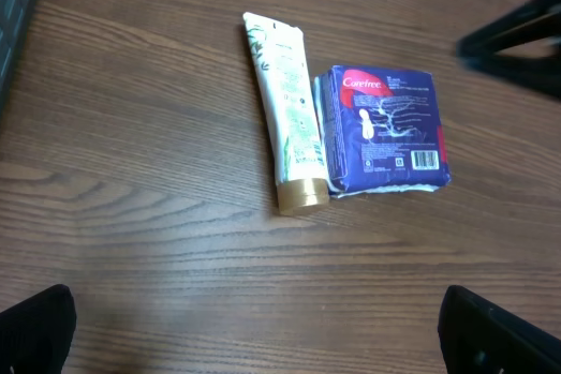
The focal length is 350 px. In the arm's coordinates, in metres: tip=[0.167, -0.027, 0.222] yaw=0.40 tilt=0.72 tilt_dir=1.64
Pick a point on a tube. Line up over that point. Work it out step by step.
Tube: at (275, 38)
Spot straight below the gripper: (178, 273)
Gap right in the picture ≈ 0.081 m
Gap up in the picture ≈ 0.235 m
Picture right, in the arm's axes = (cos(yaw), sin(yaw)) = (cos(0.40), sin(0.40)) = (0.921, 0.389)
Picture up, in the arm's axes = (-sin(yaw), cos(yaw)) = (-0.389, 0.921)
Move = gap right × picture right + gap up × picture up = 0.081 × (0.921, 0.389) + 0.235 × (-0.389, 0.921) = (-0.017, 0.248) m
Target = tip + move = (0.167, -0.027) + (-0.017, 0.248) = (0.150, 0.221) m
Length of the move = √((-0.017)² + 0.248²) = 0.249 m
Lined up before moving (within 0.02 m)? 0.249 ≥ 0.02, so no
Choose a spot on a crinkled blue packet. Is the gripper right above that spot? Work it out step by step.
Crinkled blue packet: at (377, 106)
Spot straight below the gripper: (178, 273)
Gap right in the picture ≈ 0.176 m
Gap up in the picture ≈ 0.159 m
Picture right, in the arm's axes = (cos(yaw), sin(yaw)) = (cos(0.40), sin(0.40)) = (0.921, 0.389)
Picture up, in the arm's axes = (-sin(yaw), cos(yaw)) = (-0.389, 0.921)
Move = gap right × picture right + gap up × picture up = 0.176 × (0.921, 0.389) + 0.159 × (-0.389, 0.921) = (0.100, 0.215) m
Target = tip + move = (0.167, -0.027) + (0.100, 0.215) = (0.267, 0.188) m
Length of the move = √(0.100² + 0.215²) = 0.237 m
Lined up (within 0.02 m)? 0.237 ≥ 0.02, so no
